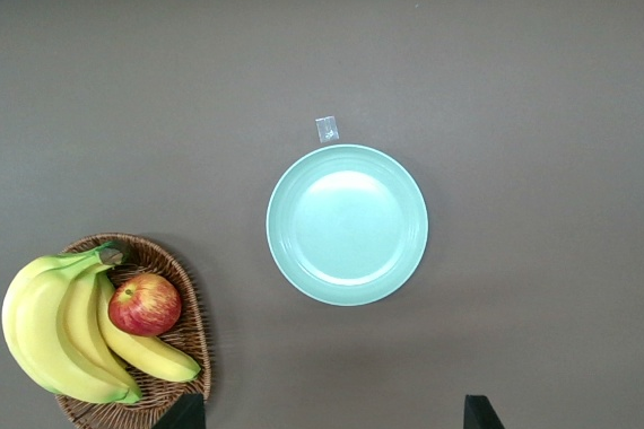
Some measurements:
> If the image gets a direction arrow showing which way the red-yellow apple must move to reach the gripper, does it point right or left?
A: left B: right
B
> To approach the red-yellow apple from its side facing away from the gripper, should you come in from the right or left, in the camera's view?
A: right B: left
B
